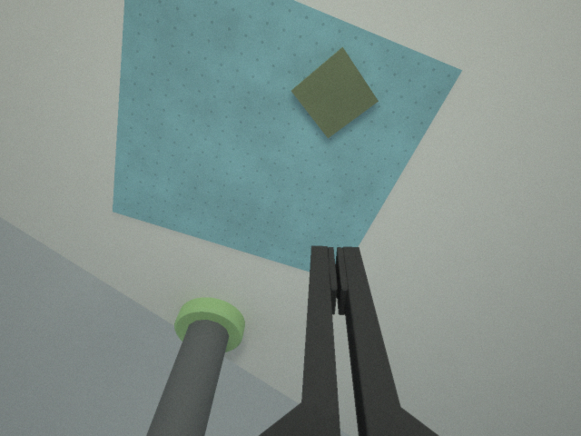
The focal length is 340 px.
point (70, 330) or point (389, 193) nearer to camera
point (389, 193)
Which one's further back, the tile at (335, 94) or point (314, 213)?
point (314, 213)
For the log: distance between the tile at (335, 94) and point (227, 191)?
141 mm
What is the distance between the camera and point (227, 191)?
341 mm
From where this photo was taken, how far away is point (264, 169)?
326 mm
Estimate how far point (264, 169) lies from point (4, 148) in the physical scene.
258 mm
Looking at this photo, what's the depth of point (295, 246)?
375 mm
